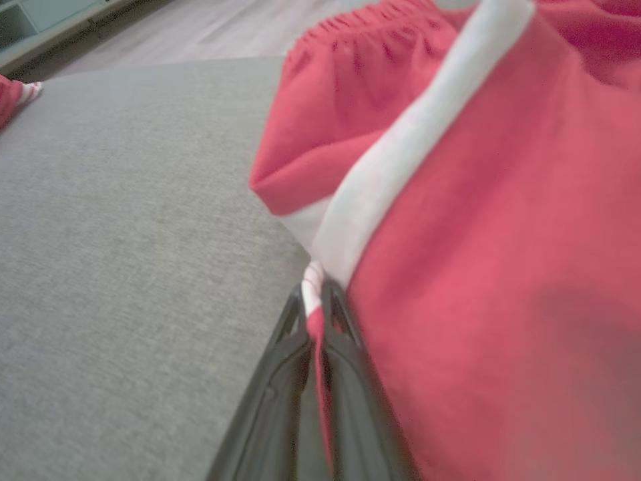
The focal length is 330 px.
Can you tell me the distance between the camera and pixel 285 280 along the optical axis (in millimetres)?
110

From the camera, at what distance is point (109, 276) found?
127 mm

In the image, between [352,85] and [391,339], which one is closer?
[391,339]

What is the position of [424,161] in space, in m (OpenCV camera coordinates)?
(0.028, -0.021, 0.090)

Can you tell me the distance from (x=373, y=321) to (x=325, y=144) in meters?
0.056

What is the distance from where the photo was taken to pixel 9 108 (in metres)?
0.287

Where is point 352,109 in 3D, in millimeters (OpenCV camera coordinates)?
(10, -42, 110)

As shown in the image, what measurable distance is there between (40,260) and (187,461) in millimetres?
121

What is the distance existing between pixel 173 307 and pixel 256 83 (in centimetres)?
18.0

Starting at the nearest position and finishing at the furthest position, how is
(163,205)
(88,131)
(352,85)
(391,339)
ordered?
1. (391,339)
2. (352,85)
3. (163,205)
4. (88,131)

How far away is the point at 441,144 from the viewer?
0.092m

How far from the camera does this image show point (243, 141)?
0.177 metres

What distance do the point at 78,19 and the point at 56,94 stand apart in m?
2.072

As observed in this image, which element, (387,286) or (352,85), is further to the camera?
(352,85)

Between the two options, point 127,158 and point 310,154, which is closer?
point 310,154

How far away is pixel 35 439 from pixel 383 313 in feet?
0.368

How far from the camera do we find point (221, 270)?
0.118m

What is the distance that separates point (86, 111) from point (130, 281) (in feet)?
0.687

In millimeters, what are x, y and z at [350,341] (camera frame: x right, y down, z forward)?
(7, 24, 76)

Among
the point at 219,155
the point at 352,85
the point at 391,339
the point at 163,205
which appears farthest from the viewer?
the point at 219,155

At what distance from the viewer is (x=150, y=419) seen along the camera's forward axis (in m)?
0.088

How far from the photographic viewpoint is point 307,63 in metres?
0.117

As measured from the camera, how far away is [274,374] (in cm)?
6.8
